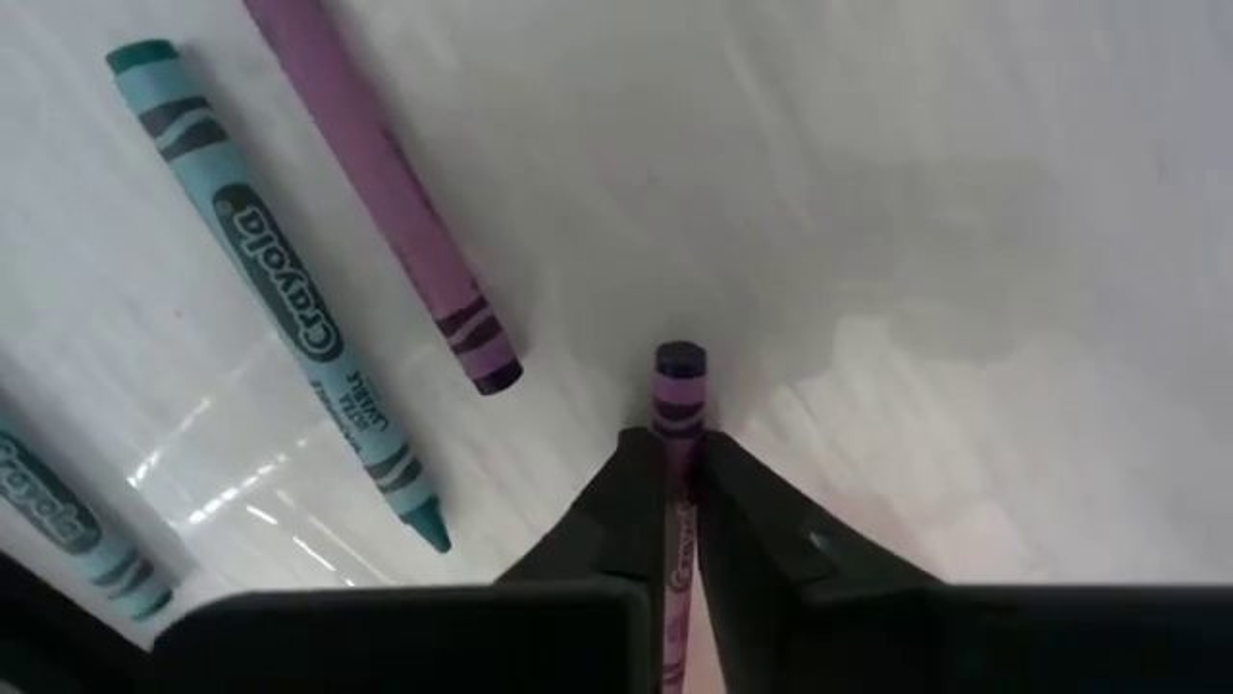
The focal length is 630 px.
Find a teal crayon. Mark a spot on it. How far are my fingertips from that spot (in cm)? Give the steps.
Where the fingertips would meet: pixel (680, 462), depth ≈ 11.0 cm
Teal crayon: pixel (289, 290), depth ≈ 9.5 cm
Forward = object depth - fingertip depth = 9.5 - 11.0 = -1.5 cm
Right of the fingertips ≈ -6.1 cm
Down from the fingertips ≈ -2.9 cm
Straight-line distance = √(forward² + right² + down²) = √((-1.5)² + (-6.1)² + (-2.9)²) = 6.9 cm
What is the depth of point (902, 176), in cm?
8.7
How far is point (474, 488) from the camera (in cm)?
11.5
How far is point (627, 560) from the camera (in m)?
0.063
